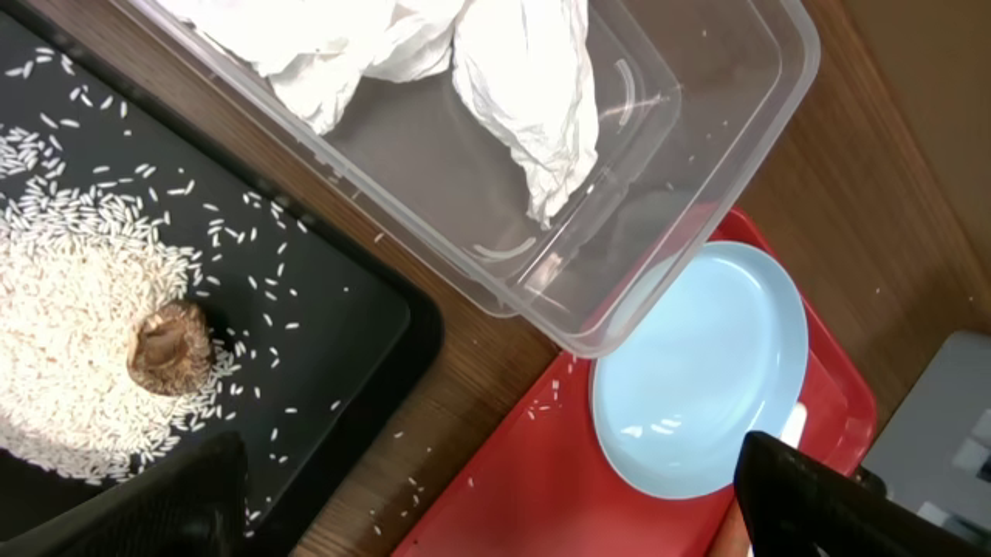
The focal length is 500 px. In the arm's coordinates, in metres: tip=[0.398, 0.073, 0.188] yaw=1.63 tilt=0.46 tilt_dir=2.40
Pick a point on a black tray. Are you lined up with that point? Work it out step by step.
Black tray: pixel (341, 310)
Where the gripper would land: (374, 291)
Gap right in the image ~ -0.018 m
Gap up in the image ~ -0.009 m
Image right, in the arm's axes = (cos(yaw), sin(yaw)) = (cos(1.63), sin(1.63)) = (-0.059, 0.998)
Image up, in the arm's axes = (-sin(yaw), cos(yaw)) = (-0.998, -0.059)
Move = gap right * image right + gap up * image up = -0.018 * (-0.059, 0.998) + (-0.009) * (-0.998, -0.059) = (0.010, -0.017) m
New position = tip + move = (0.398, 0.073) + (0.010, -0.017) = (0.408, 0.056) m
Distance to move = sqrt(0.010**2 + (-0.017)**2) = 0.01972 m
Lined up (within 0.02 m)? 0.01972 < 0.02, so yes
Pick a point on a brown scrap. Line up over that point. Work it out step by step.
Brown scrap: pixel (166, 344)
Where the gripper would land: (374, 291)
Gap right in the image ~ -0.096 m
Gap up in the image ~ -0.015 m
Image right, in the arm's axes = (cos(yaw), sin(yaw)) = (cos(1.63), sin(1.63)) = (-0.059, 0.998)
Image up, in the arm's axes = (-sin(yaw), cos(yaw)) = (-0.998, -0.059)
Move = gap right * image right + gap up * image up = -0.096 * (-0.059, 0.998) + (-0.015) * (-0.998, -0.059) = (0.021, -0.095) m
New position = tip + move = (0.398, 0.073) + (0.021, -0.095) = (0.419, -0.022) m
Distance to move = sqrt(0.021**2 + (-0.095)**2) = 0.097 m
Lined up already (within 0.02 m)? 0.097 >= 0.02, so no
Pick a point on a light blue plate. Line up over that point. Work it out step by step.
Light blue plate: pixel (703, 372)
Where the gripper would land: (374, 291)
Gap right in the image ~ 0.232 m
Gap up in the image ~ -0.069 m
Image right, in the arm's axes = (cos(yaw), sin(yaw)) = (cos(1.63), sin(1.63)) = (-0.059, 0.998)
Image up, in the arm's axes = (-sin(yaw), cos(yaw)) = (-0.998, -0.059)
Move = gap right * image right + gap up * image up = 0.232 * (-0.059, 0.998) + (-0.069) * (-0.998, -0.059) = (0.055, 0.236) m
New position = tip + move = (0.398, 0.073) + (0.055, 0.236) = (0.453, 0.309) m
Distance to move = sqrt(0.055**2 + 0.236**2) = 0.242 m
Lined up already (within 0.02 m)? 0.242 >= 0.02, so no
